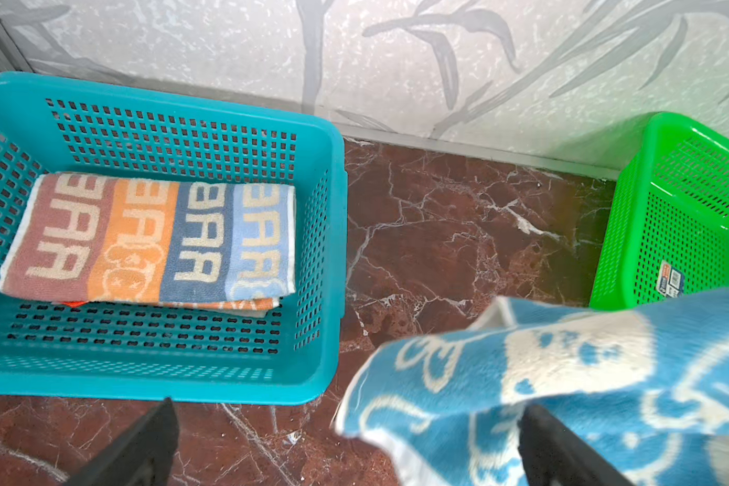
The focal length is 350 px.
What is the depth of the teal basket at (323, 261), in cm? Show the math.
Real size ≈ 27.2 cm
Edge pixels: (90, 397), (101, 83)
Apparent size = √((101 − 90)² + (397 − 83)²) = 314 px
Depth = focal length × real size ÷ apparent size = 350 × 27.2 ÷ 314 = 30.3 cm
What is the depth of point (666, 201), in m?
0.567
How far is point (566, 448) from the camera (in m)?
0.075
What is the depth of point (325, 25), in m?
0.426
